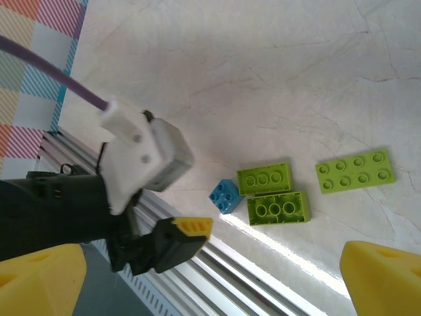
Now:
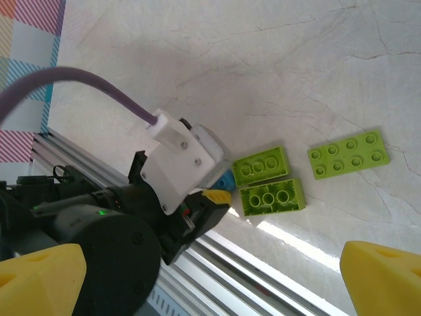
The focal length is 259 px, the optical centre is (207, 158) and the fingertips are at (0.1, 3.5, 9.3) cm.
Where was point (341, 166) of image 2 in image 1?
[347, 182]
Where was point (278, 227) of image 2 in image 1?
[283, 238]
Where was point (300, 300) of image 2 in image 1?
[300, 312]
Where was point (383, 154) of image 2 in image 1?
[389, 173]
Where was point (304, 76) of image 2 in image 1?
[316, 94]
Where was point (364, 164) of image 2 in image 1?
[370, 181]
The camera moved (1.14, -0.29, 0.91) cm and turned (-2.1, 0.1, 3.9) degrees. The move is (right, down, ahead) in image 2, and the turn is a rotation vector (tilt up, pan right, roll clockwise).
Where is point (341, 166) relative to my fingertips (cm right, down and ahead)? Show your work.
Same point in image 1: (347, 182)
Lens distortion: small
Corrected for the turn = (347, 182) rotated by (2.1, -0.1, -3.9) degrees = (347, 163)
Disparity in x = 347 − 341 = 6 px, too small to triangulate
Estimated depth ≈ 24.0 cm
Right of the camera = (x − centre x) × depth ÷ focal length = (341 − 207) × 24.0 ÷ 259 = 12.4 cm
Down from the camera = (y − centre y) × depth ÷ focal length = (166 − 158) × 24.0 ÷ 259 = 0.7 cm
From the fingertips = (right, down, depth) − fingertips = (12.4, 0.7, 24.0) − (0.1, 3.5, 9.3) = (12.3, -2.8, 14.7) cm
If I closed now, would that point be between the fingertips? no
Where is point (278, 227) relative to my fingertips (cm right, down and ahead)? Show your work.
Same point in image 1: (283, 238)
Lens distortion: small
Corrected for the turn = (283, 238) rotated by (2.1, -0.1, -3.9) degrees = (287, 222)
Disparity in x = 287 − 278 = 9 px, too small to triangulate
Estimated depth ≈ 28.6 cm
Right of the camera = (x − centre x) × depth ÷ focal length = (278 − 207) × 28.6 ÷ 259 = 7.8 cm
Down from the camera = (y − centre y) × depth ÷ focal length = (227 − 158) × 28.6 ÷ 259 = 7.6 cm
From the fingertips = (right, down, depth) − fingertips = (7.8, 7.6, 28.6) − (0.1, 3.5, 9.3) = (7.7, 4.1, 19.3) cm
If I closed now, would that point be between the fingertips? no
